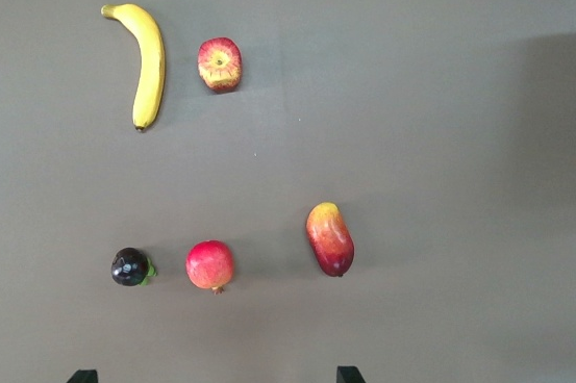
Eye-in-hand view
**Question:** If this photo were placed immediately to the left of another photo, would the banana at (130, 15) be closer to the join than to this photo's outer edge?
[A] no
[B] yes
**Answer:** [A]

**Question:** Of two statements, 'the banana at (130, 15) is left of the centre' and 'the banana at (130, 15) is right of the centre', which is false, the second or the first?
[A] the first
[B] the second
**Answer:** [B]

